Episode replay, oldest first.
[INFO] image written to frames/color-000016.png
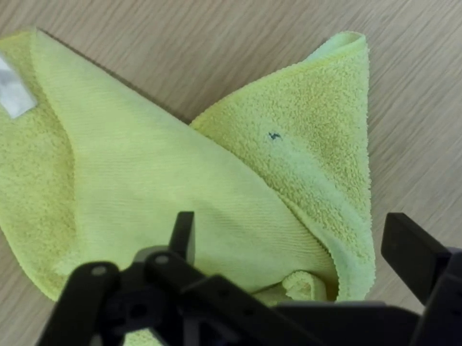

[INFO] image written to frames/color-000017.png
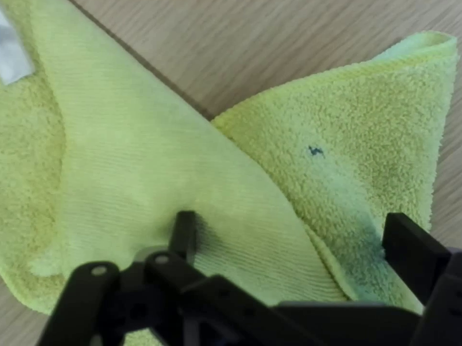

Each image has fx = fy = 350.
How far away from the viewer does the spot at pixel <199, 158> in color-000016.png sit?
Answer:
Approximately 0.18 m.
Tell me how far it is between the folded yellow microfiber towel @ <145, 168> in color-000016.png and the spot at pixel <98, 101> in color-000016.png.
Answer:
Somewhere around 0.04 m.
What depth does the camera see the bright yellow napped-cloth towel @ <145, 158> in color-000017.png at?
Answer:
That's 0.15 m.
